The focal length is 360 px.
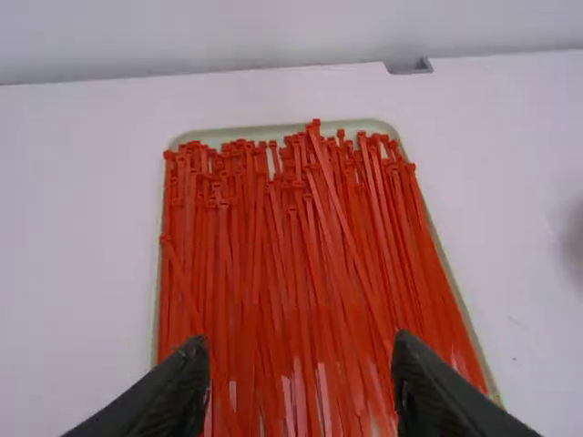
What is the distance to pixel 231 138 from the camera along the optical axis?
411 mm

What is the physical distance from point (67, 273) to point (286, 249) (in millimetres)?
197

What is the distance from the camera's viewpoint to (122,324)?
0.962ft

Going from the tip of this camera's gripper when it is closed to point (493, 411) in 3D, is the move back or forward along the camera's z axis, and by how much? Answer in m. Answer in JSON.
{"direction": "back", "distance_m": 0.038}

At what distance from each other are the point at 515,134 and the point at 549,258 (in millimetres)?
171

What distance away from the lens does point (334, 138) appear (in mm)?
405

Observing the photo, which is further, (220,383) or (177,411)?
(220,383)

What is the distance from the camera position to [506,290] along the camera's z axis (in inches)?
12.79

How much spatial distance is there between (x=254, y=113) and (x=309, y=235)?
0.190m

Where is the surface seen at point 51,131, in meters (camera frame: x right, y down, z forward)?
(-0.288, -0.105, 0.408)

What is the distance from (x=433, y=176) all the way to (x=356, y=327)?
7.77 inches

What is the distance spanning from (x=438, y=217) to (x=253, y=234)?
18.9 centimetres

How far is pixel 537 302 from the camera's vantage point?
0.320 metres

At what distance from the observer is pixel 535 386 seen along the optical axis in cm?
28.3

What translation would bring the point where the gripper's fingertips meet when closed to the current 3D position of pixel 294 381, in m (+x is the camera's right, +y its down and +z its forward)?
(-0.004, 0.088, 0.177)

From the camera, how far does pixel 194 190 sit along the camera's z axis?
35.3 centimetres

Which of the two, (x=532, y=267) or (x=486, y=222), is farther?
(x=486, y=222)

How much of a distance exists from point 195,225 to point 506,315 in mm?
296

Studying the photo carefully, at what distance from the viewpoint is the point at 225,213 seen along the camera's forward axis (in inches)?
13.50

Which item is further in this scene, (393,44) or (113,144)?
(393,44)

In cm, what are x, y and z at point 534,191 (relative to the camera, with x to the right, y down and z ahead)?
(25.8, -3.3, 38.7)

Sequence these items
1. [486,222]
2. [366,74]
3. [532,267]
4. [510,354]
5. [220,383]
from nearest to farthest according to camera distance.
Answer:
[220,383], [510,354], [532,267], [486,222], [366,74]

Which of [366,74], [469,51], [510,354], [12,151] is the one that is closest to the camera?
[510,354]

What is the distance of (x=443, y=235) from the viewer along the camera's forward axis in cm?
35.4

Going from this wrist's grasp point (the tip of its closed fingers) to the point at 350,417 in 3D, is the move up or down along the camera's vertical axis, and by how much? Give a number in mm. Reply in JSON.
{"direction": "down", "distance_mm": 110}

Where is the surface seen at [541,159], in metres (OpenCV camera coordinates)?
(0.284, -0.073, 0.413)

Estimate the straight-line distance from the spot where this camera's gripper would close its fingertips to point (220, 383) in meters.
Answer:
0.202
